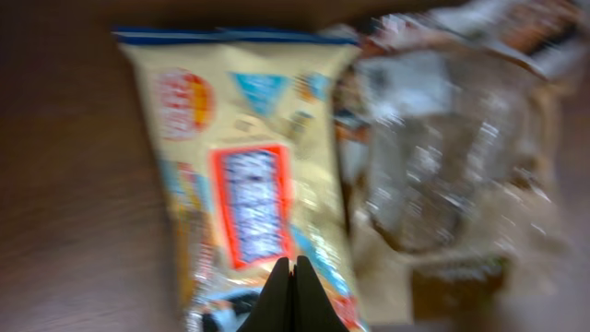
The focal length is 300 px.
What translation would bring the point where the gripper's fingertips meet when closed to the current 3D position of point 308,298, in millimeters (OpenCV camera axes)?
(4, -4, -28)

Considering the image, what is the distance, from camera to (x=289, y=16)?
0.20m

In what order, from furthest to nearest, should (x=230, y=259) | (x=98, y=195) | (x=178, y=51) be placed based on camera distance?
(x=98, y=195) → (x=230, y=259) → (x=178, y=51)

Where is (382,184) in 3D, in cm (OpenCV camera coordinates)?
(5.9, 1.2, 20.3)

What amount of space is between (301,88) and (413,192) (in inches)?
4.01

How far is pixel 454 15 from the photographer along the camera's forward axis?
0.18 m

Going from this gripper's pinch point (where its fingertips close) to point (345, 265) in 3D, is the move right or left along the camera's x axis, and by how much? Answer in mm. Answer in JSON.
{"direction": "right", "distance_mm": 34}

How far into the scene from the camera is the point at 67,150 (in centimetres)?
20.7

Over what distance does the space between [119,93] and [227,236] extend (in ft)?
0.40

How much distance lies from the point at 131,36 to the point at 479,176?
0.23 metres

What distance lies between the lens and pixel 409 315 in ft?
0.76

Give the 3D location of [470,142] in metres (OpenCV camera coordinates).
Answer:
(0.113, -0.016, 0.191)

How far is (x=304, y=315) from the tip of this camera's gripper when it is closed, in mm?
35

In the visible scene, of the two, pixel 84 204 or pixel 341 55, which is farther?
pixel 84 204

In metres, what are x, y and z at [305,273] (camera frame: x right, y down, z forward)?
(0.003, 0.028, 0.079)

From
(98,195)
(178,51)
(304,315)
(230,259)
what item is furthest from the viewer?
(98,195)

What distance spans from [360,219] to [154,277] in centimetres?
16.2

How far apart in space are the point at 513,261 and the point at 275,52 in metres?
0.21

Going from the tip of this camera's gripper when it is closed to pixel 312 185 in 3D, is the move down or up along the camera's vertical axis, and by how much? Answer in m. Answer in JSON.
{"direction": "up", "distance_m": 0.022}

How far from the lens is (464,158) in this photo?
0.19 m

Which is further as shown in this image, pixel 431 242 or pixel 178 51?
pixel 431 242

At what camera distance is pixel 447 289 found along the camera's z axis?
0.713ft

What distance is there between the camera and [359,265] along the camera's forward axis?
0.22 metres

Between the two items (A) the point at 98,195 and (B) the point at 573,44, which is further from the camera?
(A) the point at 98,195

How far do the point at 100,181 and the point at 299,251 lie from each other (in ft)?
0.49

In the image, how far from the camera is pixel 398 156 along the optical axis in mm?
198

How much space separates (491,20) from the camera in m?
0.18
